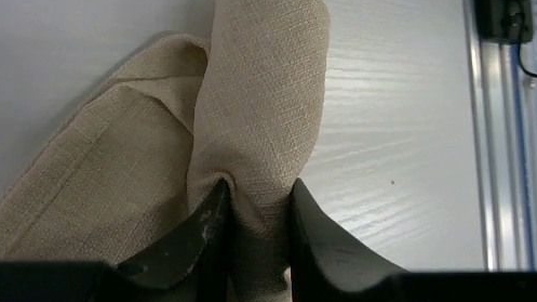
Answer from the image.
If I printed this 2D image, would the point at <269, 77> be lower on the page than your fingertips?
no

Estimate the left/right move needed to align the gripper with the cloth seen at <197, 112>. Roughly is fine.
left 0.02 metres

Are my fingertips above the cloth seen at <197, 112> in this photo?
no

